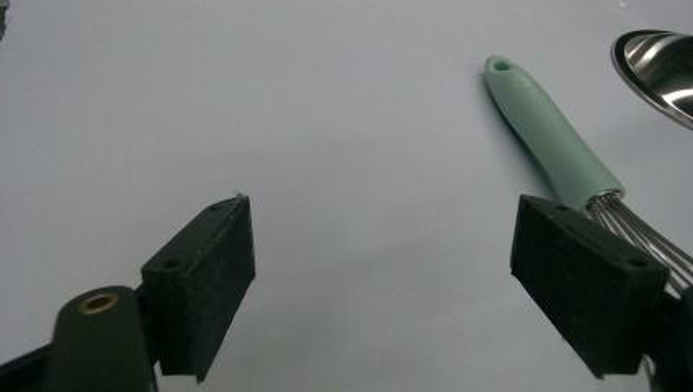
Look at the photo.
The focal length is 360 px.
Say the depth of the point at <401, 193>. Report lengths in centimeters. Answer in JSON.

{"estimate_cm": 17.9}

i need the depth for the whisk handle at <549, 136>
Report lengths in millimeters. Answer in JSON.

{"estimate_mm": 183}

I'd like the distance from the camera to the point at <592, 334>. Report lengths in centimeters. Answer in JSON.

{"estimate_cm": 7.1}

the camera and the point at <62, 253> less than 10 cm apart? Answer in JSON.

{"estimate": false}

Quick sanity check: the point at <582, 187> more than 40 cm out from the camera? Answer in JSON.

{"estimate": false}

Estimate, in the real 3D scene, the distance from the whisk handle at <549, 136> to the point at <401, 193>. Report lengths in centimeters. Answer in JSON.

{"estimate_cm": 8.3}

